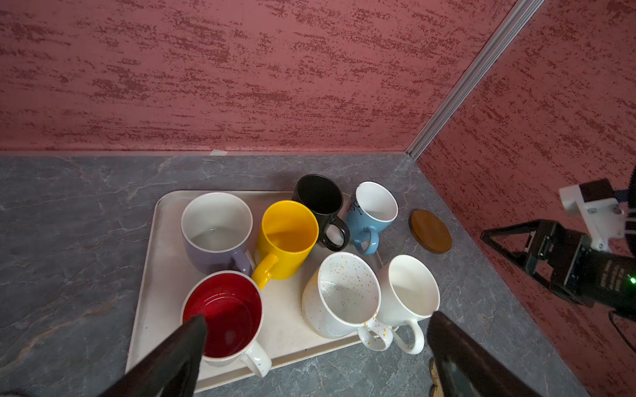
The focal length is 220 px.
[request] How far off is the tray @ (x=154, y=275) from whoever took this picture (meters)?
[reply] 0.310 m
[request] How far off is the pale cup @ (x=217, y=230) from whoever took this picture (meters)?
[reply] 0.367 m
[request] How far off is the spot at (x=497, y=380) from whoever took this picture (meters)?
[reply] 0.061 m
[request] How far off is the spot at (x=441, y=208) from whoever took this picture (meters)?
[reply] 0.634 m
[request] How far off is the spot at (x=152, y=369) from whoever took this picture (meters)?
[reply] 0.066 m
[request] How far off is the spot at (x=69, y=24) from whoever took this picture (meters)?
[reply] 0.281 m
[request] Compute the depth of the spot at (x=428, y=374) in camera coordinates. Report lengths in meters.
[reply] 0.357 m
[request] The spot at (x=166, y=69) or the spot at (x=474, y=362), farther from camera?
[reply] The spot at (x=166, y=69)
